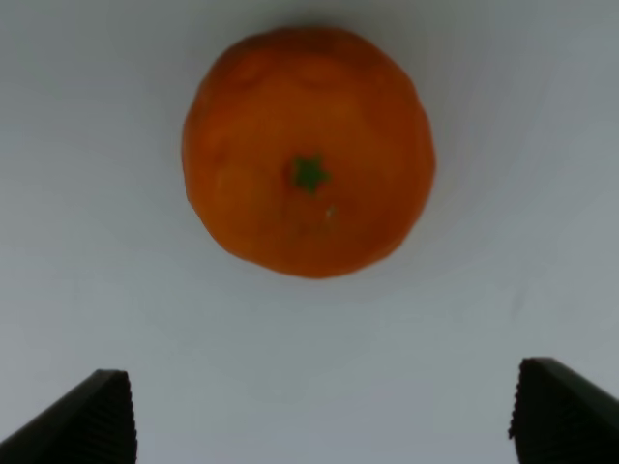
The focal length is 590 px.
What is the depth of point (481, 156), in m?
0.217
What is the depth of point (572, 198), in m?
0.217
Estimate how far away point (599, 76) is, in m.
0.206
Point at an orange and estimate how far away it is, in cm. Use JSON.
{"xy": [307, 153], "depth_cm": 15.3}
